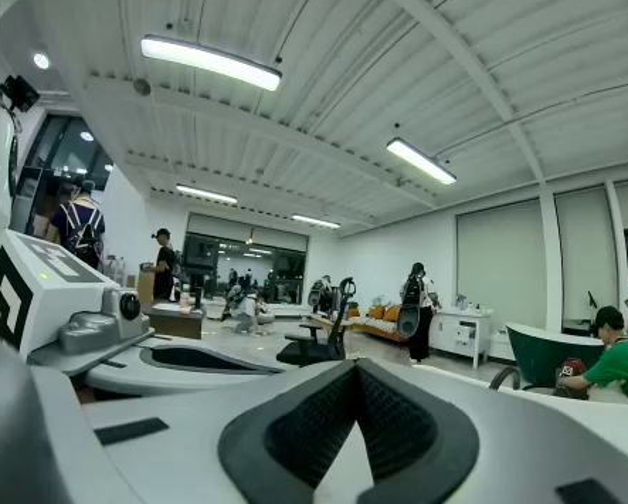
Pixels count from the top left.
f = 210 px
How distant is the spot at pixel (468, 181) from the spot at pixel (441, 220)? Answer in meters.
Close to 1.060 meters.
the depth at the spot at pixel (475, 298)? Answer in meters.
Maybe 2.935 meters.
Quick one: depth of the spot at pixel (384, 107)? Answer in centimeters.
It's 192.5 centimeters away.
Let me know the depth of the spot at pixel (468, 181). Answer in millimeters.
Approximately 2868 millimeters.
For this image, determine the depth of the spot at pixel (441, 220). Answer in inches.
Looks like 148.1 inches.
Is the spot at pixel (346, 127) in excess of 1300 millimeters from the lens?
Yes.
